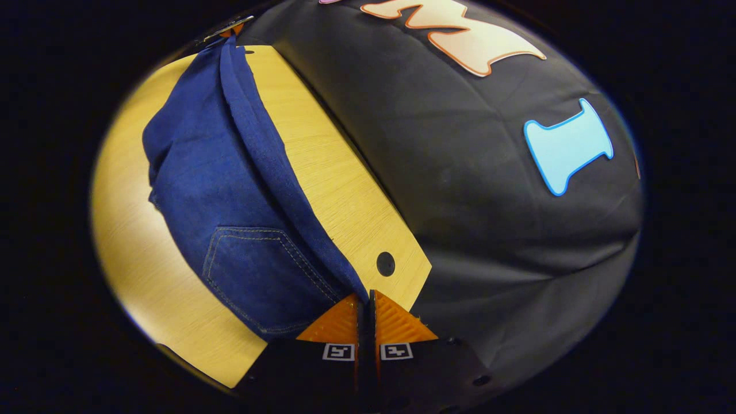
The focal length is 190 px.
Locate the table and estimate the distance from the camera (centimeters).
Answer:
(322, 167), 33.8 centimeters

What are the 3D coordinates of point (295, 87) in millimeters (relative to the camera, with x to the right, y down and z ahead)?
(-188, -363, 346)

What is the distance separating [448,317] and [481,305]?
0.406 feet

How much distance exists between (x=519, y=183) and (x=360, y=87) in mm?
361

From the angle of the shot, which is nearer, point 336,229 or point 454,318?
point 336,229

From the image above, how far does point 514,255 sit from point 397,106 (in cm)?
47.1

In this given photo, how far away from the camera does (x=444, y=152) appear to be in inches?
11.32

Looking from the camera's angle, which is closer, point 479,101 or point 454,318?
point 479,101

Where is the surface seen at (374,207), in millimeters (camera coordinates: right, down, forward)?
(13, -10, 408)

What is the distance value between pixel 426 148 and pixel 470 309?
0.574 m

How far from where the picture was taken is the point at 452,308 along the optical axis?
514mm

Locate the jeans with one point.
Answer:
(230, 201)

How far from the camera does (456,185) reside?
31.8 cm

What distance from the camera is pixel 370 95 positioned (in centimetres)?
28.9

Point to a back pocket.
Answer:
(259, 276)

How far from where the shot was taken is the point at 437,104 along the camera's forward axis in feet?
0.788

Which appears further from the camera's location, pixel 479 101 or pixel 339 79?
pixel 339 79

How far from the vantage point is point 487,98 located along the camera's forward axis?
0.620 feet

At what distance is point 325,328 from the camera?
8.0cm

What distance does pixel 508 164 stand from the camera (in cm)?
23.7

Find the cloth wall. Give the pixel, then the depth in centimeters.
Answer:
(489, 190), 28.5 centimeters
